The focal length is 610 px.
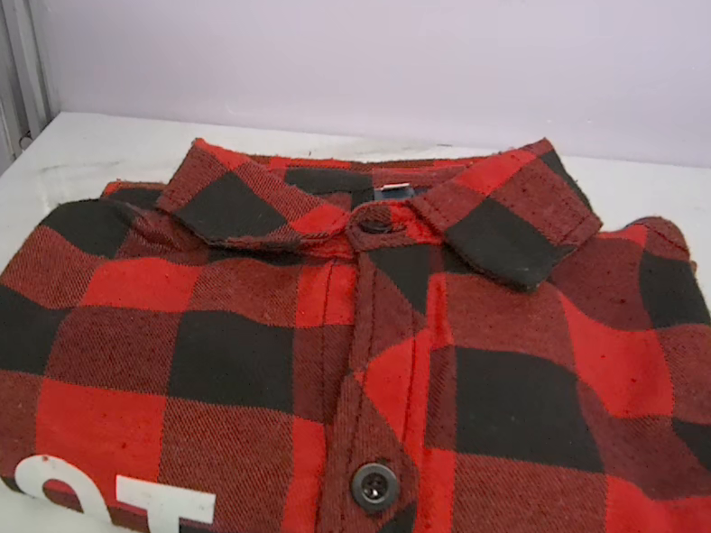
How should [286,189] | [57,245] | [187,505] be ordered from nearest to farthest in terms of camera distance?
1. [187,505]
2. [57,245]
3. [286,189]

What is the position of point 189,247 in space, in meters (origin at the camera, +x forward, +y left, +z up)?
(0.240, 0.067, 0.007)

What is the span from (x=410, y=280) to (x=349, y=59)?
0.238 meters

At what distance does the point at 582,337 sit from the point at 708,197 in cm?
20.2

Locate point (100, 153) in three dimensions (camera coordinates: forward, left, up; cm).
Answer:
(38.4, 16.7, 7.0)

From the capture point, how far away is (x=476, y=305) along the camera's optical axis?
0.719 feet

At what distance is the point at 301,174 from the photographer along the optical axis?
0.942ft

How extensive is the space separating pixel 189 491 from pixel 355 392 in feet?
0.184

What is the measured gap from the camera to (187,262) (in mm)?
229

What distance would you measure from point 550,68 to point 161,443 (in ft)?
1.103

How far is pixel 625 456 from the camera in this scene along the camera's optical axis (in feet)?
0.634

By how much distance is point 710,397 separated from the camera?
221 mm

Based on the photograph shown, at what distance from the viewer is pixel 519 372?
0.653 feet

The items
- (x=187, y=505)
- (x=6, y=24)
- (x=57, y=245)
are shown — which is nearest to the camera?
(x=187, y=505)

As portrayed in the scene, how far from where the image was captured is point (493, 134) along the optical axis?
441mm

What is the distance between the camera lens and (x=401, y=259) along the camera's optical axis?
0.228 m

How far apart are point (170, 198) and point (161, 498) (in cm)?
12.8

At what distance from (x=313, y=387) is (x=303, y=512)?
0.120ft

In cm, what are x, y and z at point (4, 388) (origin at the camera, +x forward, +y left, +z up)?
(16.9, 11.0, -3.5)

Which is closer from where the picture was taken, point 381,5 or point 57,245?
point 57,245

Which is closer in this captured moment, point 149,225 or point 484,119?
point 149,225

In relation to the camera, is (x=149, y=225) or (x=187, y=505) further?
(x=149, y=225)

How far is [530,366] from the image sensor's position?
202mm
